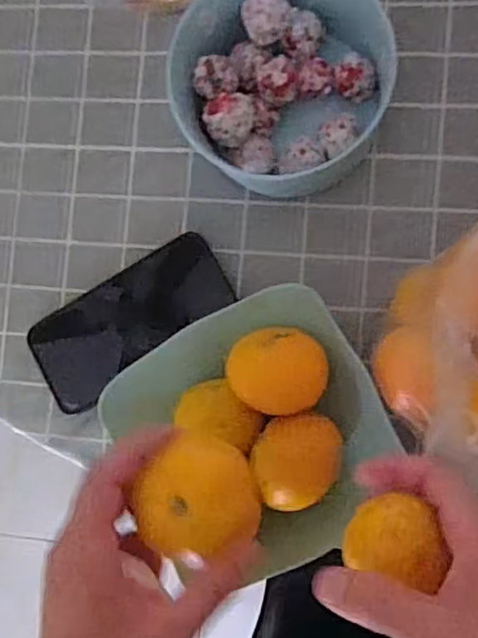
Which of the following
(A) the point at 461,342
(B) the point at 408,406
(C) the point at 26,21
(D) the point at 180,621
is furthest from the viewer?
(C) the point at 26,21

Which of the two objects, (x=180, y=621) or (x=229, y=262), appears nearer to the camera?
(x=180, y=621)

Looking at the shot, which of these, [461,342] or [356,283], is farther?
[356,283]

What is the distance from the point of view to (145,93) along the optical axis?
20.75 inches

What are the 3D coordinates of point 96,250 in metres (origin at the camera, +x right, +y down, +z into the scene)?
(-0.116, -0.055, 0.525)

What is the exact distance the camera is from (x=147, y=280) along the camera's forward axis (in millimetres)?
506

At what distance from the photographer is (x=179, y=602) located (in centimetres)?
29.3

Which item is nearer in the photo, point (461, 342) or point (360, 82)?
point (461, 342)

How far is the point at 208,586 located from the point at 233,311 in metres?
0.19

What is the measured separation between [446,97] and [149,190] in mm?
241

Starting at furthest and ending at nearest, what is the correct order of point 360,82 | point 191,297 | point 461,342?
point 191,297 → point 360,82 → point 461,342

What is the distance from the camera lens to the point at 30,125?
55.1cm

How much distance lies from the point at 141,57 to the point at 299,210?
0.19 meters

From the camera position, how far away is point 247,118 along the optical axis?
1.454 ft

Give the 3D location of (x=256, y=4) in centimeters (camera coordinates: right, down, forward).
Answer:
(1.3, -21.4, 44.3)

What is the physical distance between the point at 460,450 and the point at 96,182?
1.183ft

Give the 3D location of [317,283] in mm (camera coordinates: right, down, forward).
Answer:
(60, -27, 477)

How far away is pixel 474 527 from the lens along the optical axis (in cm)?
28.4

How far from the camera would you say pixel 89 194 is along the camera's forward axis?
1.737 ft

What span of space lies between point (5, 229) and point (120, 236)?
102 mm

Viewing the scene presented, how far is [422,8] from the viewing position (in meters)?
0.49

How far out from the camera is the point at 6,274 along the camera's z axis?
0.54 metres

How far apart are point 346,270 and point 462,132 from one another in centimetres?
13.4
